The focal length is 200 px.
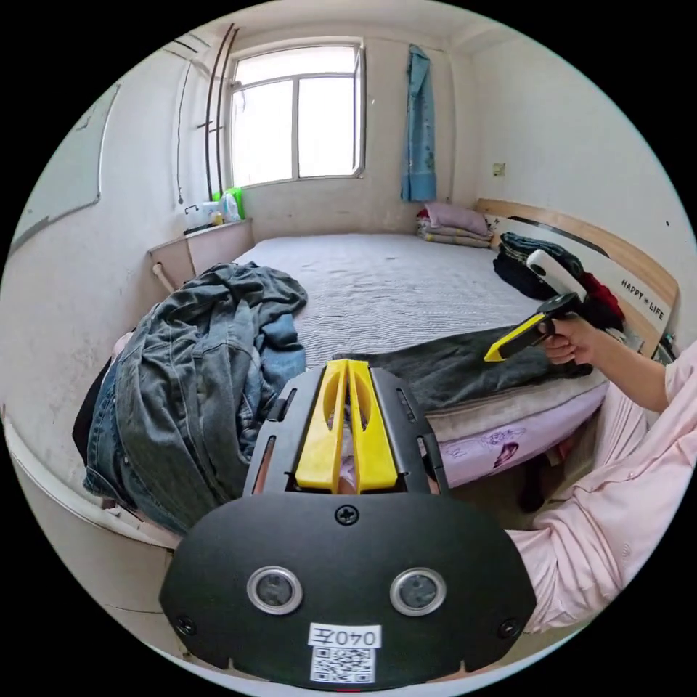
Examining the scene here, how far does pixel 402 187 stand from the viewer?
1.710 m

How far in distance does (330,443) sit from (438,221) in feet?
7.437

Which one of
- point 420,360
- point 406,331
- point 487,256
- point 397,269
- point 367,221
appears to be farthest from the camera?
point 367,221

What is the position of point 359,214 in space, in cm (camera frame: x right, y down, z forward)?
(7.9, -153.5, 193.1)

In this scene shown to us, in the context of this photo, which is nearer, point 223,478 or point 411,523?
point 411,523

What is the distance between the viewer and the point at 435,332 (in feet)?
1.859

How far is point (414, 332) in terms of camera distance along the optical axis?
22.08 inches

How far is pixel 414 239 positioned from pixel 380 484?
7.244 feet

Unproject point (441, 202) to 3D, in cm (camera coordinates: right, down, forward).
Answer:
(97.4, -166.3, 174.6)

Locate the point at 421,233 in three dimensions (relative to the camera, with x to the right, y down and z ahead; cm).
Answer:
(73.0, -127.8, 185.8)

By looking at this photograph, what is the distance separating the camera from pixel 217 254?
54.75 inches

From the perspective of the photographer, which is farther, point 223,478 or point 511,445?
point 511,445

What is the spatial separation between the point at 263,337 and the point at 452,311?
24.47 inches

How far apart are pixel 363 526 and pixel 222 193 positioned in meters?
2.675

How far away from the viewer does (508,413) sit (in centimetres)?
35.1

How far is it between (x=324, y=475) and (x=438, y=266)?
127.9 cm

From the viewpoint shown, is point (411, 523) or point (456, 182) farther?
point (456, 182)

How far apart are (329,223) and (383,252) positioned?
1.117 meters

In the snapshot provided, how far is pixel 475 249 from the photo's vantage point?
1.653 metres

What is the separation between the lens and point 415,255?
1.251 m

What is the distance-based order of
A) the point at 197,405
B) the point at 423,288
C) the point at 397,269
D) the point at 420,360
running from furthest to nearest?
the point at 397,269, the point at 423,288, the point at 420,360, the point at 197,405

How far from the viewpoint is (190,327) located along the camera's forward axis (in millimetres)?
416

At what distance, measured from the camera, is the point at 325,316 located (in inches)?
24.94
